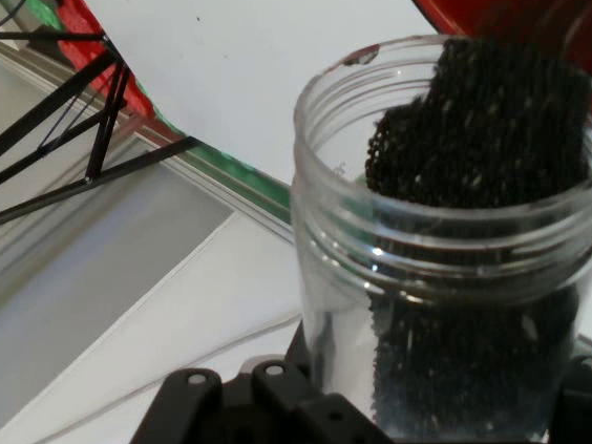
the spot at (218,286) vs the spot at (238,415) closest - the spot at (238,415)
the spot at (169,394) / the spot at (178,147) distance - 724 millimeters
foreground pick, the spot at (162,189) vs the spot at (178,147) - the spot at (178,147)
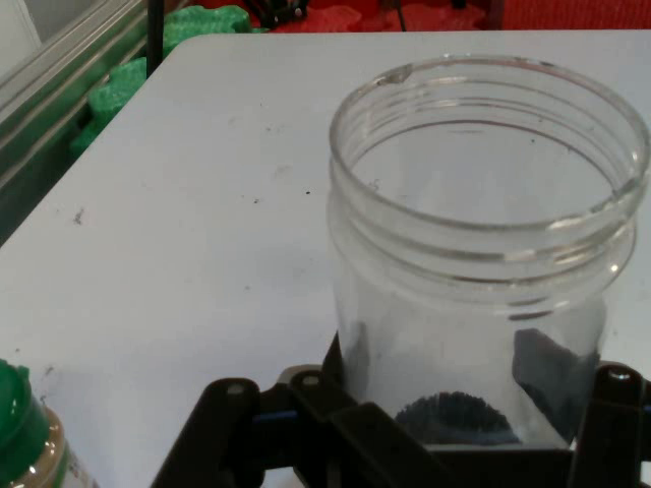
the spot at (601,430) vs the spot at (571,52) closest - the spot at (601,430)
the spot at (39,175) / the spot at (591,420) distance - 653 millimeters
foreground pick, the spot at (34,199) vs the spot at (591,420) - the spot at (591,420)
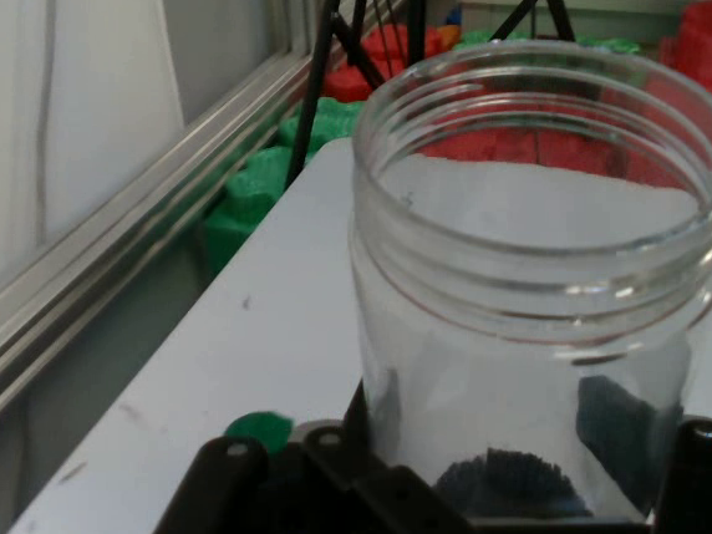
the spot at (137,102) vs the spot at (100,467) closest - the spot at (100,467)
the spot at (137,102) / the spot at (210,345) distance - 382 millimeters
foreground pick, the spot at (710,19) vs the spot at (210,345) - the spot at (210,345)
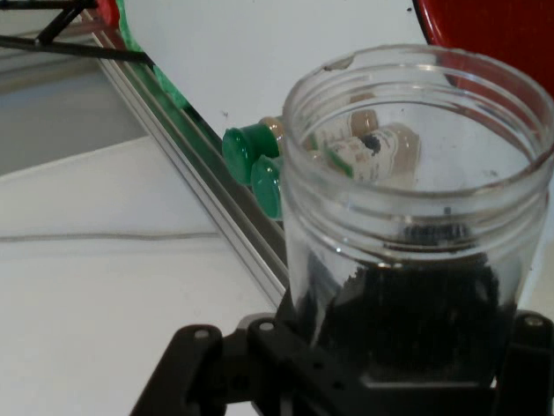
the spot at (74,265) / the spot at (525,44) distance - 653 millimeters
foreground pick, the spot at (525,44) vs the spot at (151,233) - the spot at (525,44)
